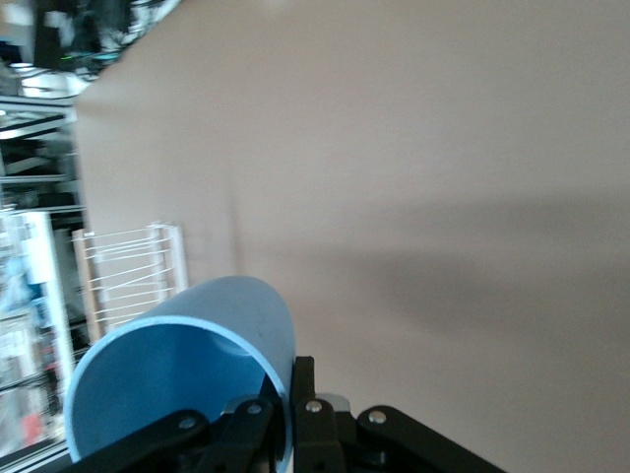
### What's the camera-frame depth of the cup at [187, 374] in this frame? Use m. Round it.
0.20 metres

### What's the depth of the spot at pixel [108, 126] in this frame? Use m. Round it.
1.06 metres

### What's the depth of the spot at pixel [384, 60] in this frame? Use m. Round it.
0.39 metres

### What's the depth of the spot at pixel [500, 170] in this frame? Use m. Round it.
0.33 metres

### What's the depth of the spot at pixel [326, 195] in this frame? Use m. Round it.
0.48 metres

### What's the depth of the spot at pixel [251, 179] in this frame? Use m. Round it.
0.60 metres

